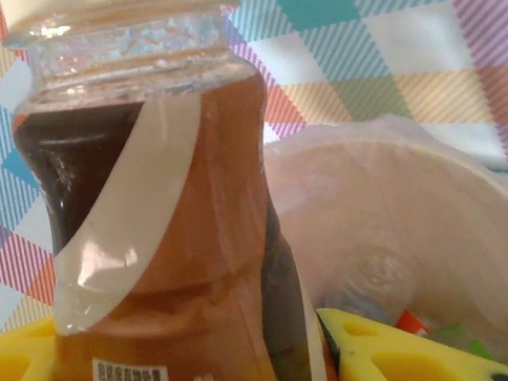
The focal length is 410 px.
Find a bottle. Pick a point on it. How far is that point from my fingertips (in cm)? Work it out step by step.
Where the fingertips would meet: pixel (202, 332), depth ≈ 9.3 cm
Bottle: pixel (183, 330), depth ≈ 5.8 cm
Ahead = object depth - fingertip depth = 5.8 - 9.3 = -3.5 cm
Right of the fingertips ≈ -0.3 cm
Down from the fingertips ≈ -1.3 cm
Straight-line distance = √(ahead² + right² + down²) = √((-3.5)² + (-0.3)² + (-1.3)²) = 3.7 cm
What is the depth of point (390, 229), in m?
0.339
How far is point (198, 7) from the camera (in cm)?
6.6
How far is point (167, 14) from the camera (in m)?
0.064
